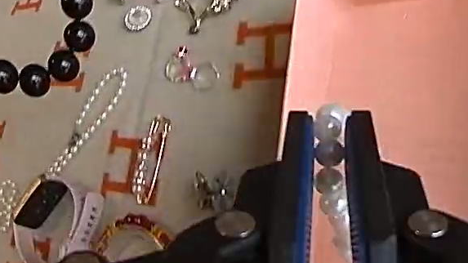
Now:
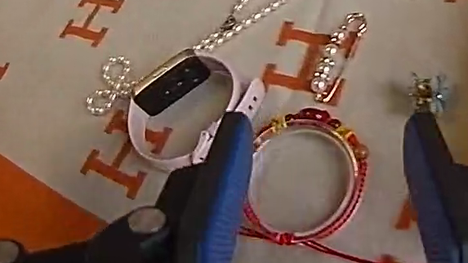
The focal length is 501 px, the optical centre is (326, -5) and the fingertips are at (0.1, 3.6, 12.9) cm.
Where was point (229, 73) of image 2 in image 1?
[71, 191]
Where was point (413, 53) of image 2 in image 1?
[207, 147]
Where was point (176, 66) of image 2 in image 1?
[34, 191]
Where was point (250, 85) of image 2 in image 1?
[86, 199]
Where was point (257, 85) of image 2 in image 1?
[93, 197]
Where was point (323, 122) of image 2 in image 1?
[141, 225]
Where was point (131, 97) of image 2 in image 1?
[13, 219]
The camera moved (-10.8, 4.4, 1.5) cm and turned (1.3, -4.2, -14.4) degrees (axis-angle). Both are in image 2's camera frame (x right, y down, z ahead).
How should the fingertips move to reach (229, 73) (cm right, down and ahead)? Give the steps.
Same point in image 1: (71, 191)
Lens distortion: too large to triangulate
Depth ≈ 25.5 cm
Right of the camera ≈ -5.1 cm
Down from the camera ≈ 4.1 cm
Offset = (right, down, depth) − fingertips = (-5.1, 4.1, 25.5) − (0.1, 3.6, 12.9) = (-5.2, 0.5, 12.6) cm
Between the fingers? no
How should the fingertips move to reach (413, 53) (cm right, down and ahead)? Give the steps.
Same point in image 1: (207, 147)
Lens distortion: large, but it has little effect on this depth
Corrected for the turn = (207, 147) rotated by (-1.3, 4.2, 14.4) degrees = (209, 127)
Disparity in x = 209 − 413 = -204 px
Pixels from centre = 209 − 326 = -117 px
Depth = (focal length × move right − pixels from centre × move ahead) / disparity = (501 × (-10.8) − (-117) × 1.5) / (-204) = (-5410.8 − (-175.5)) / (-204) = -5235.3 / (-204) = 25.7 cm
Right of the camera = (x − centre x) × depth / focal length = (413 − 326) × 25.7 / 501 = 4.5 cm
Down from the camera = (y − centre y) × depth / focal length = (53 − (-5)) × 25.7 / 501 = 3.0 cm
Offset = (right, down, depth) − fingertips = (4.5, 3.0, 25.7) − (0.1, 3.6, 12.9) = (4.4, -0.6, 12.8) cm
Between the fingers? no
